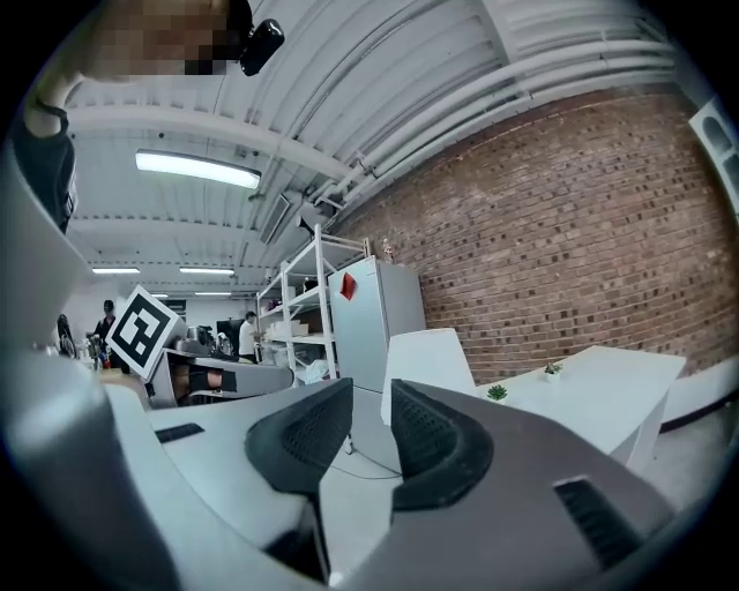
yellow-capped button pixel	Can't see any yellow-capped button.
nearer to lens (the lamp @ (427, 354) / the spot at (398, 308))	The lamp @ (427, 354).
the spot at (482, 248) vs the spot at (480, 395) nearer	The spot at (480, 395).
